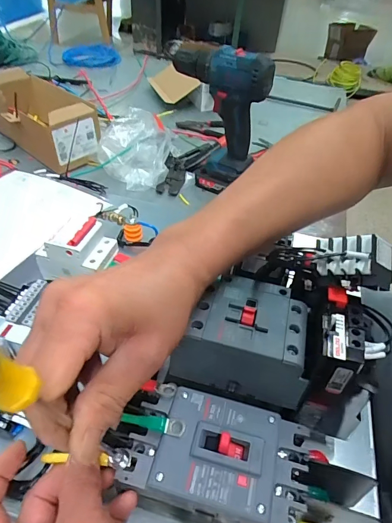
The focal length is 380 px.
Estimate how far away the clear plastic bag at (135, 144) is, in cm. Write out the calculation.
Endpoints: (106, 127), (164, 176)
Real size ≈ 13.6 cm
Apparent size = √((164 - 106)² + (176 - 127)²) = 76 px
Depth = focal length · real size / apparent size = 380 · 13.6 / 76 = 68.0 cm
